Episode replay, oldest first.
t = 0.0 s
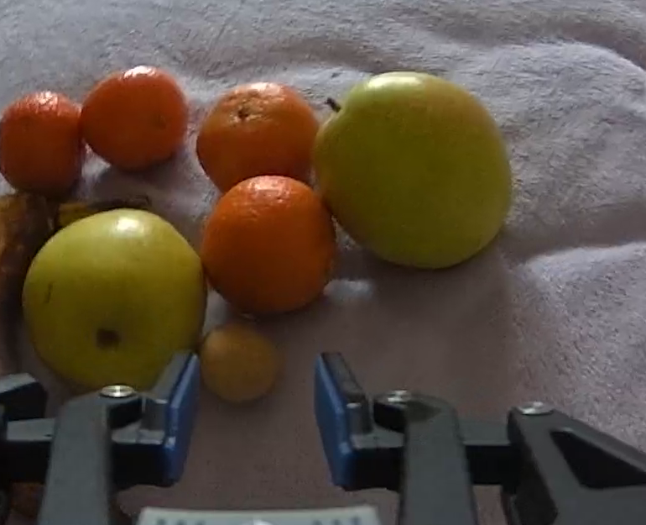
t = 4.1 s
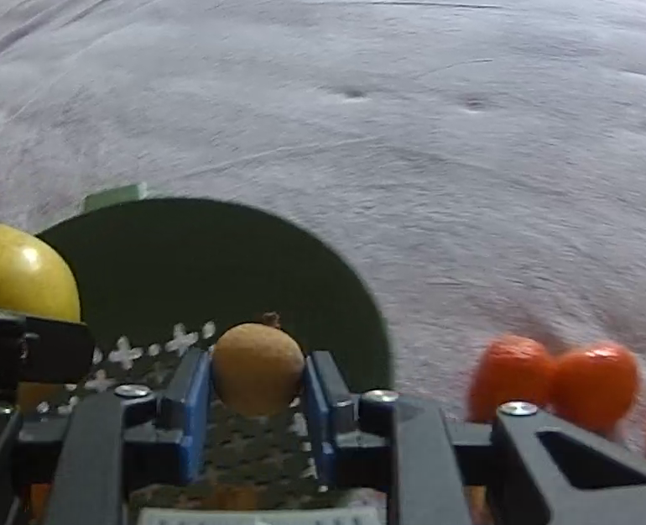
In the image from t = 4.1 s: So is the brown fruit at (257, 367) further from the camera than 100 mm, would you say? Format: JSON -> {"value": true}
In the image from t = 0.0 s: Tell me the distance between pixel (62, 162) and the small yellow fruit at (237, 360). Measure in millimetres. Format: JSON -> {"value_mm": 121}
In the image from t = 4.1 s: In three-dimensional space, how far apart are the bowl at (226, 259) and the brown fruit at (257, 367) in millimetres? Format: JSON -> {"value_mm": 171}
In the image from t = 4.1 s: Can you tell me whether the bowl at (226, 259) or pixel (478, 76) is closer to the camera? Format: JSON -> {"value": "bowl at (226, 259)"}
